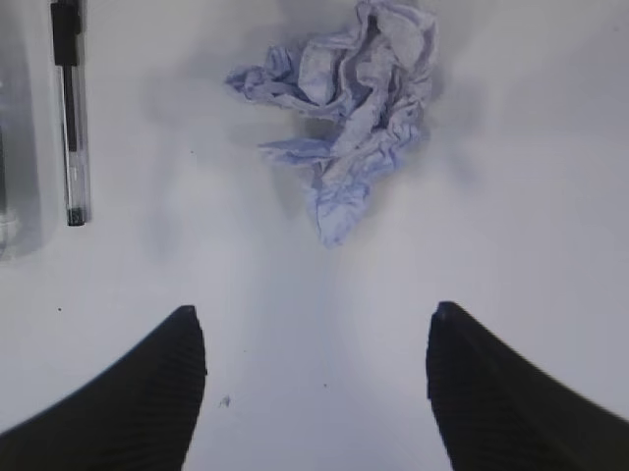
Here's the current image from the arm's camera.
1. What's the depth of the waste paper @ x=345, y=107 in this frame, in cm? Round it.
21cm.
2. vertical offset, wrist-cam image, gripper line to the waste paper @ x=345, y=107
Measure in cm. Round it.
3cm up.
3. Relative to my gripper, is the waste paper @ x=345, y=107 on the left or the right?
Right.
